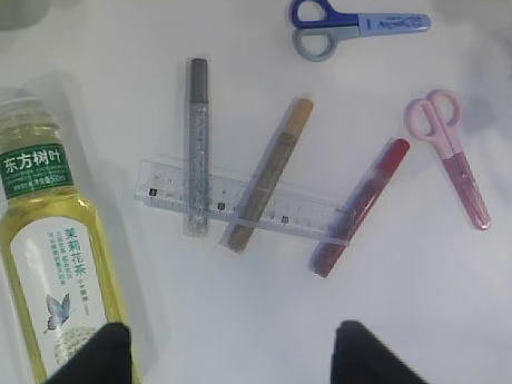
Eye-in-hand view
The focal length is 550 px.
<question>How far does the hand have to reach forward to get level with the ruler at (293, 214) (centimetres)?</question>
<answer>28.8 cm or so.</answer>
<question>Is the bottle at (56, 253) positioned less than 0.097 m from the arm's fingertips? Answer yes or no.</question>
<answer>no</answer>
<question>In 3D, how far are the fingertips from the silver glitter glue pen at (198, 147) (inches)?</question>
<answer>Estimated at 11.4 in.</answer>
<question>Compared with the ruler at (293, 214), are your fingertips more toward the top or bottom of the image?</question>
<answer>The fingertips are closer to the bottom edge than the ruler at (293, 214).</answer>
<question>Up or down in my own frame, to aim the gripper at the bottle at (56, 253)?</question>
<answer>It's down in the gripper's frame.</answer>
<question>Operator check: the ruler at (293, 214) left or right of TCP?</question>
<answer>Right, that's it.</answer>
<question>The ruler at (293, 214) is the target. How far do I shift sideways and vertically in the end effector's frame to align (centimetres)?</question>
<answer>Move 4.9 cm right and 7.6 cm down.</answer>
